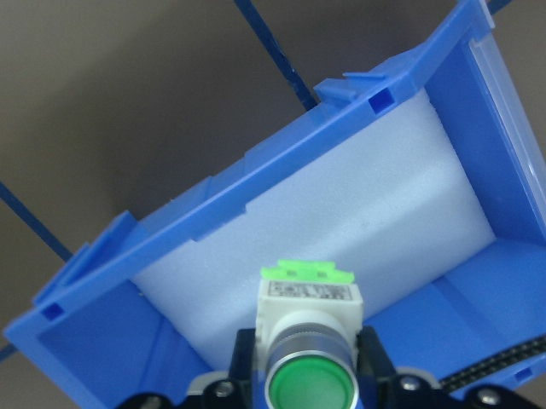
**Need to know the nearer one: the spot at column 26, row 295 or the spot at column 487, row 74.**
spot at column 487, row 74

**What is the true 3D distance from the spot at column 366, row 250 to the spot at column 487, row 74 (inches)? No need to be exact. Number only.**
6

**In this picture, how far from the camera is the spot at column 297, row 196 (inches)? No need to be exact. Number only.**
12

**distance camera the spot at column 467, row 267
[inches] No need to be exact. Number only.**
13

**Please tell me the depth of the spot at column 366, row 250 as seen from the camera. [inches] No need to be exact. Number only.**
13

